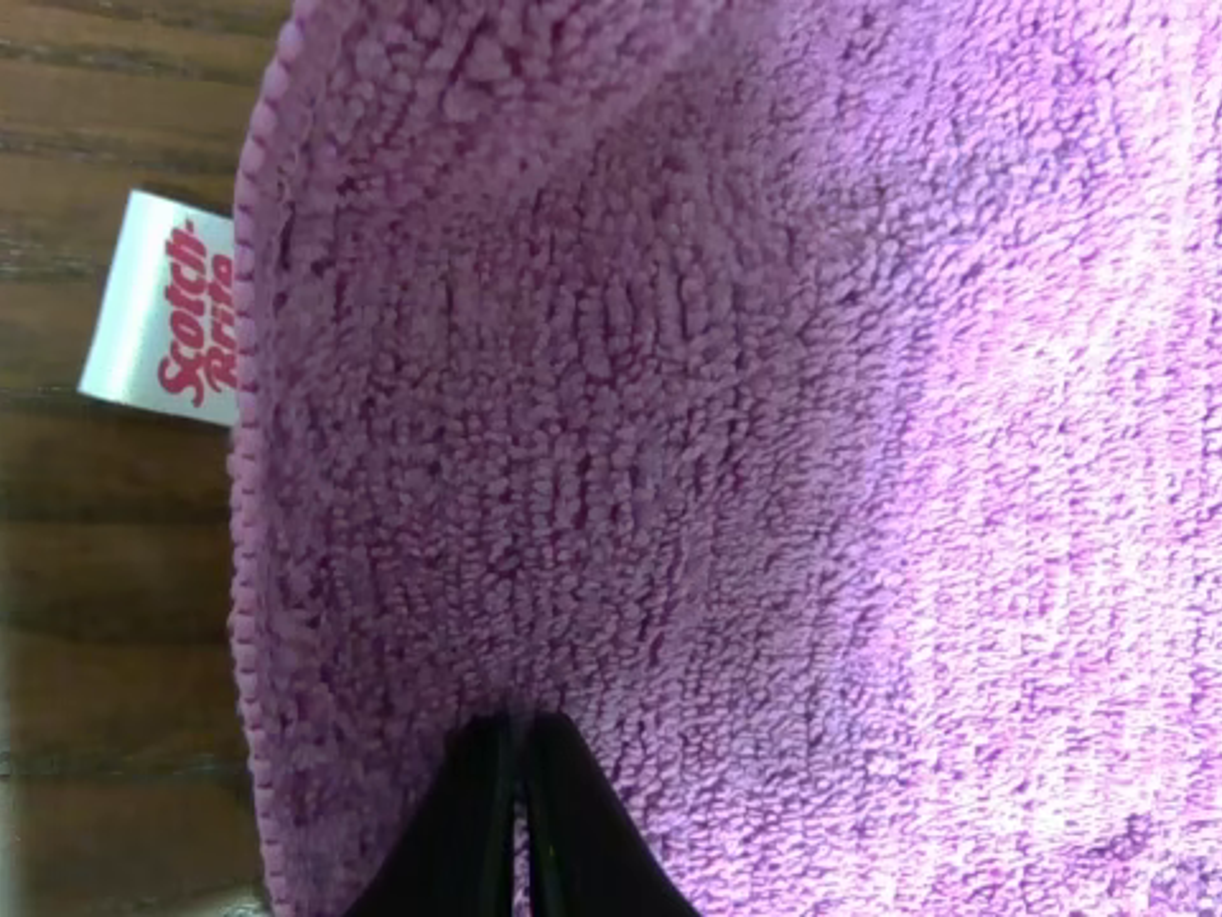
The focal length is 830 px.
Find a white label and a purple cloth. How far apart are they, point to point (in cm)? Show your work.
White label: at (161, 360), depth ~ 8.2 cm
Purple cloth: at (772, 447), depth ~ 10.0 cm
Gap in the image plane ~ 6.7 cm
Depth gap = 10.0 - 8.2 = 1.8 cm
Straight-line distance = sqrt(gap in the image plane**2 + depth gap**2) = sqrt(6.7**2 + 1.8**2) = 6.9 cm
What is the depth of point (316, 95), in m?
0.08
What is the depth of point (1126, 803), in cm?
12.1
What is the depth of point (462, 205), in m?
0.09
